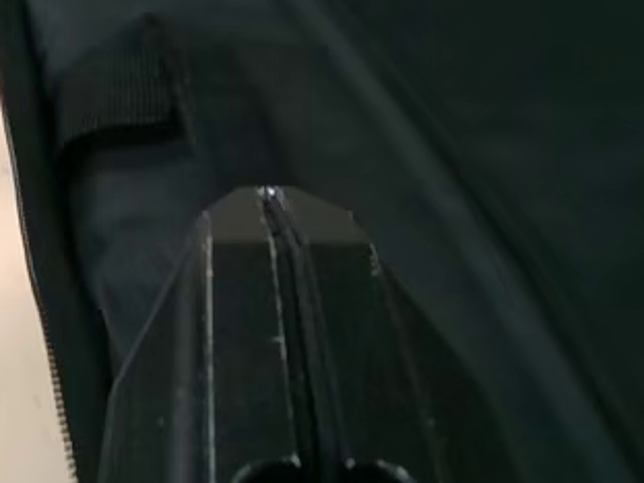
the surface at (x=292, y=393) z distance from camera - 64mm
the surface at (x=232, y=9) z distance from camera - 245mm
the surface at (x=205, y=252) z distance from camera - 75mm
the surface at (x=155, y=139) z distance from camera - 217mm
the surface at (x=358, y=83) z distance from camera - 220mm
